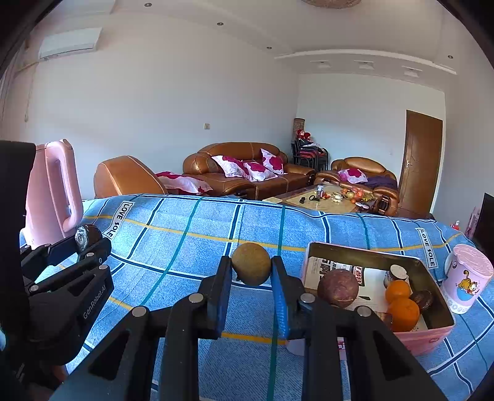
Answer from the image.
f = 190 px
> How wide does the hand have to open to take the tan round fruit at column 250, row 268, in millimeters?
23 millimeters.
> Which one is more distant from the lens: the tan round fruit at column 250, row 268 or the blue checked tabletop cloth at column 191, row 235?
The blue checked tabletop cloth.
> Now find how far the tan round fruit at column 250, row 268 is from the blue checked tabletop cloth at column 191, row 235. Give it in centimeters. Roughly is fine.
22 centimeters.
